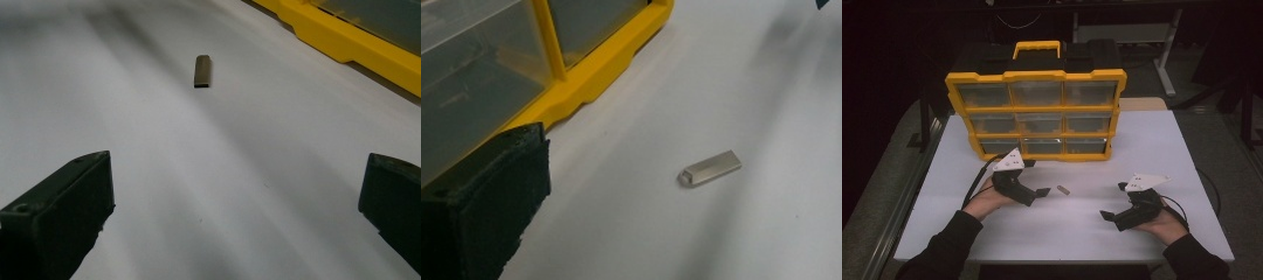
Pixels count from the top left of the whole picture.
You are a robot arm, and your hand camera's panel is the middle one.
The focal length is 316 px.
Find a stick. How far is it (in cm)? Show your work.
Location: (712, 169)
Edges: (680, 181), (736, 157)
Apparent span = √((736 - 680)² + (181 - 157)²) = 61 px
Real span ≈ 3.9 cm
Distance = focal length · real span / apparent span = 316 · 3.9 / 61 = 20.2 cm
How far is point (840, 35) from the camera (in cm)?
30.4
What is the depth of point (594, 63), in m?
0.222
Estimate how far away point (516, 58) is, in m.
0.167
